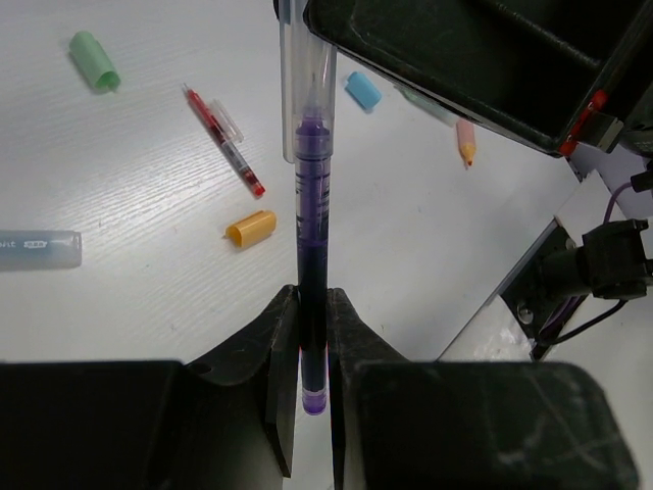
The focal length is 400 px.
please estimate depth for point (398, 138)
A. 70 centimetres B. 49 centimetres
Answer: B. 49 centimetres
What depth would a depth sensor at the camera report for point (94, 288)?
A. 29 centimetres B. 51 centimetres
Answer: A. 29 centimetres
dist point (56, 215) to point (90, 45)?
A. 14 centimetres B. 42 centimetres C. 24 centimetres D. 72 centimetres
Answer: A. 14 centimetres
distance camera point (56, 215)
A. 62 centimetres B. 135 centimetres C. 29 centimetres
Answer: C. 29 centimetres
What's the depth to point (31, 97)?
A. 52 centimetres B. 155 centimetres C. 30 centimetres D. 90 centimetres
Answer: C. 30 centimetres
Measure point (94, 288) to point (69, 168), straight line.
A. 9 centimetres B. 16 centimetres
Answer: A. 9 centimetres
